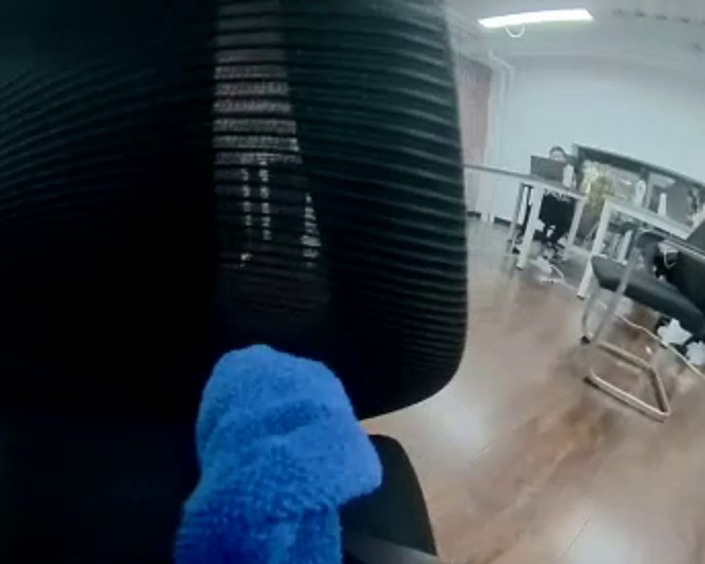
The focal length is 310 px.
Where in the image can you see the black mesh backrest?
[140, 119]

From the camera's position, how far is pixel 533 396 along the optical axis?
1.130 metres

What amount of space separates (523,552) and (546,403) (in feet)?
2.251

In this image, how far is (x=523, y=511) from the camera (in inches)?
24.92

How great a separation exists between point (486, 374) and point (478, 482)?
579 millimetres

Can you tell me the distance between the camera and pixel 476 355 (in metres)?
1.370

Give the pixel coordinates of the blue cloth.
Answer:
(273, 509)

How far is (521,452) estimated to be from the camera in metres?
0.841

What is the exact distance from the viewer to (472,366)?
1.283m

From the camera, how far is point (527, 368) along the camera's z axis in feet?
4.372

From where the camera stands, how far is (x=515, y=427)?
0.944 m

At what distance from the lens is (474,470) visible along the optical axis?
753mm

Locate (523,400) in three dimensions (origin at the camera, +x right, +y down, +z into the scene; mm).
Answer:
(663, 401, 1098)

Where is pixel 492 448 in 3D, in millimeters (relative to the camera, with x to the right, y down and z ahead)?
(447, 462, 846)
